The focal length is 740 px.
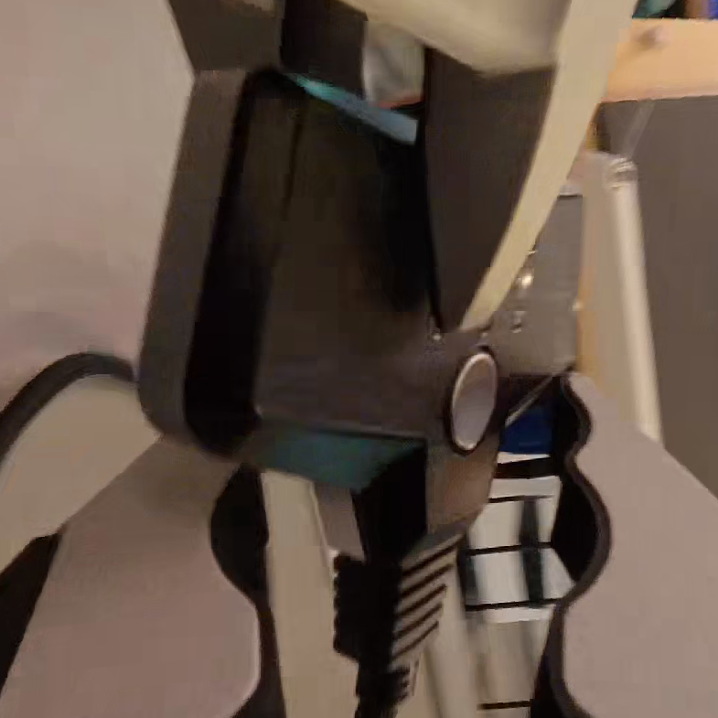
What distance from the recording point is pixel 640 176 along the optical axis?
38.5 cm

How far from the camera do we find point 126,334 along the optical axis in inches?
10.18

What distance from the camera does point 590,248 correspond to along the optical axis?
0.372 m

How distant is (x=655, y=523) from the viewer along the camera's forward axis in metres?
0.090

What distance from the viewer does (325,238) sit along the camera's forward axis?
0.080 metres

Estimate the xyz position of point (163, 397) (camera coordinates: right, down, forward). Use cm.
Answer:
(-1.9, 0.5, 7.6)

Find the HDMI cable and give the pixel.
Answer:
(391,608)

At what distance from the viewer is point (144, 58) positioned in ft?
1.015

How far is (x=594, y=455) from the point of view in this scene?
0.104m

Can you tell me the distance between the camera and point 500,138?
8.2 cm
